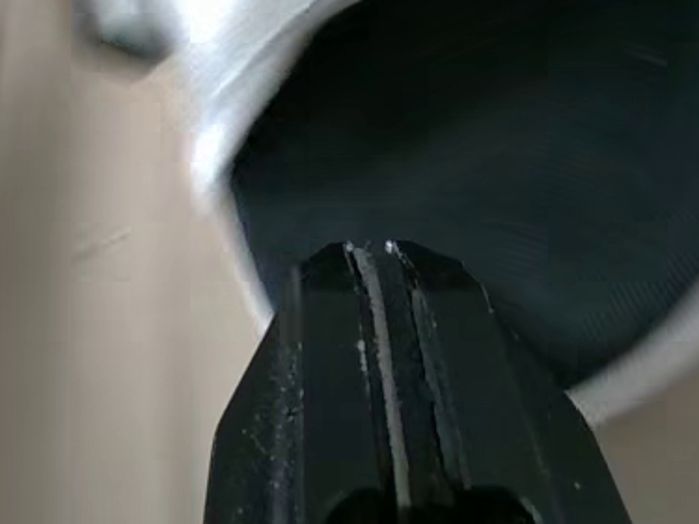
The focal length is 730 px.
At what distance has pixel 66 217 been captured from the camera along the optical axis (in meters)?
0.15

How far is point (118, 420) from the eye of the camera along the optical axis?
123mm

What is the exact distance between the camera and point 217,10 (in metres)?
0.10

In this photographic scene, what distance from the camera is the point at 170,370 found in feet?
0.40

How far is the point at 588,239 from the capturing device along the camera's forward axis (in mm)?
94

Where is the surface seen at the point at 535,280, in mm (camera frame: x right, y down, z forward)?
(23, 2, 92)

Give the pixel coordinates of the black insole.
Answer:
(589,118)

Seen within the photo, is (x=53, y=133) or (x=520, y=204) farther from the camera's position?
(x=53, y=133)

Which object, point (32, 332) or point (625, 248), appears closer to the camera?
point (625, 248)

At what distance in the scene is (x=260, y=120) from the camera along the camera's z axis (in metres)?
0.12

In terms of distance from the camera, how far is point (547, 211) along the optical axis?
0.10 meters

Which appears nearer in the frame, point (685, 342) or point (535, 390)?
point (535, 390)

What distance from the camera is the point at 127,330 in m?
0.13

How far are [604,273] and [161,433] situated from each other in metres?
0.07

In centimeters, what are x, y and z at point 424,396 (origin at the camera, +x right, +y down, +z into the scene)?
(0.6, 1.1, 6.3)

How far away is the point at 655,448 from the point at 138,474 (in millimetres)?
76

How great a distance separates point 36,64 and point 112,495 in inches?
4.31

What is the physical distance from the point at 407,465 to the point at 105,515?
76 millimetres
